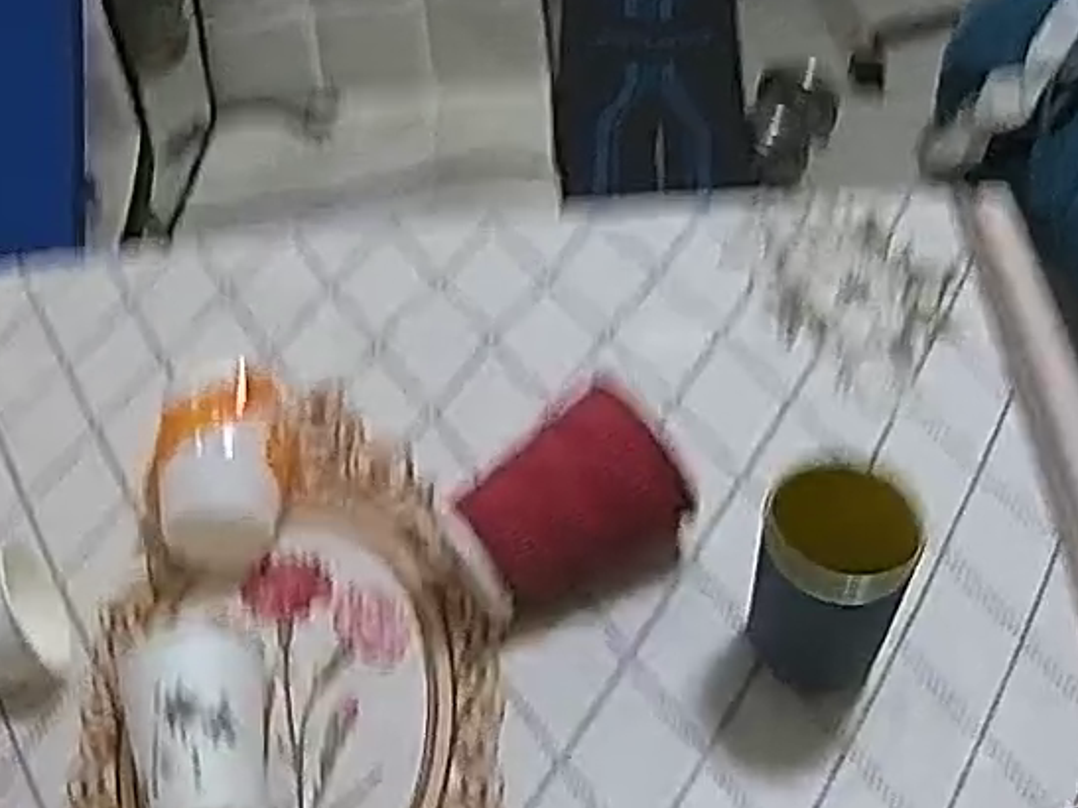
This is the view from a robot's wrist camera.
Operator: To get the blue cup at [836, 576] over to the white floral cup at [202, 724], would it have to go right or left in the image?
Robot: left
Operator: Which direction, right or left, would a robot push the blue cup at [836, 576] to get it to the red cup at [576, 491]?
Robot: left
Operator: Is the blue cup at [836, 576] too wide to fit in the gripper, which opens to 3 cm?
Robot: yep
Operator: To reach the orange cup at [217, 458], does the red cup at [576, 491] need to go left or right, judging by the image?
Robot: left
